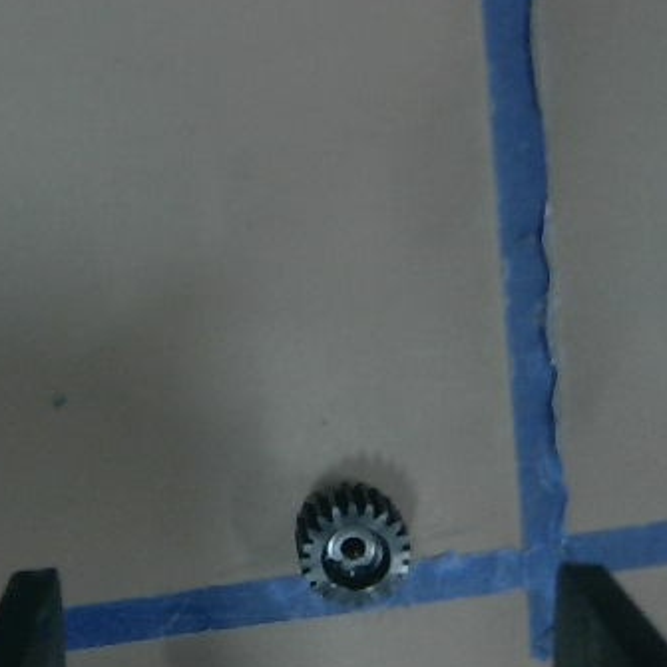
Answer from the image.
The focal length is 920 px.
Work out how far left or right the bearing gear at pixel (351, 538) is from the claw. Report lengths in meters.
Right: 0.011 m.
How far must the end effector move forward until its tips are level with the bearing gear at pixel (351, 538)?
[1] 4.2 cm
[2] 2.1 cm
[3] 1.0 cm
2
